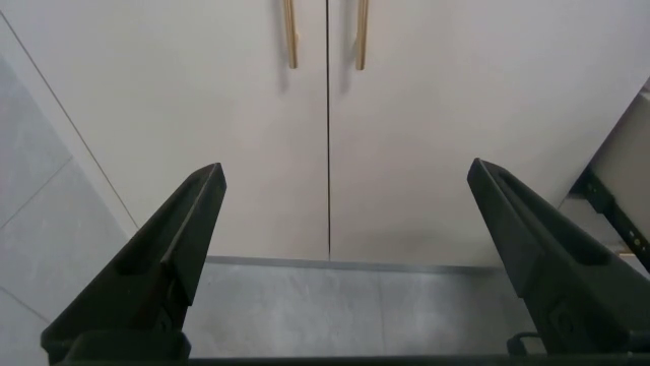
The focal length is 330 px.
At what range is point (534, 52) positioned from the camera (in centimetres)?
36.7

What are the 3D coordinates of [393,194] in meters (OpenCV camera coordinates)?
(0.110, 0.014, 0.528)

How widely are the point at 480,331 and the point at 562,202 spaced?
0.31 metres

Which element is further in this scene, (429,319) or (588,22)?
(429,319)

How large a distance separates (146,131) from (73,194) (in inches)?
7.36

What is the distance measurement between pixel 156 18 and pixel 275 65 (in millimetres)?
137

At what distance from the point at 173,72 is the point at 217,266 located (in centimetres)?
49.3

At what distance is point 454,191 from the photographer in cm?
51.8

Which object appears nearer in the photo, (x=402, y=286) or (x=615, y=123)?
(x=615, y=123)

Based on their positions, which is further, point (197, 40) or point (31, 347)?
point (31, 347)

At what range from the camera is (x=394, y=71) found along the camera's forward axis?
1.275 feet

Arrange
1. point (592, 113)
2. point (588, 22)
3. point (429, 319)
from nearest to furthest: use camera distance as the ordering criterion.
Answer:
point (588, 22)
point (592, 113)
point (429, 319)

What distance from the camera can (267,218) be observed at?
58.2cm

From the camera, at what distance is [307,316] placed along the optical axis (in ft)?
2.29

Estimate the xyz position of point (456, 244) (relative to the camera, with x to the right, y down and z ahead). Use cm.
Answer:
(24.4, 10.7, 60.9)

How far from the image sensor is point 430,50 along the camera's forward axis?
370 millimetres

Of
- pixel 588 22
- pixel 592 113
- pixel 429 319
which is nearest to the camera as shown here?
pixel 588 22

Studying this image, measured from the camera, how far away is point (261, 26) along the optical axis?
0.36 meters

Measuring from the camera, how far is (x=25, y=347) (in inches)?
18.56

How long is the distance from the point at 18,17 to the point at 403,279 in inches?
29.74

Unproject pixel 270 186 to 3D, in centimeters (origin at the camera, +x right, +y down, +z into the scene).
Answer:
(-8.5, 0.1, 52.9)

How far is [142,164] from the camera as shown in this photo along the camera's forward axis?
1.691ft

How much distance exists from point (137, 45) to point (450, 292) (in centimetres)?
71.8
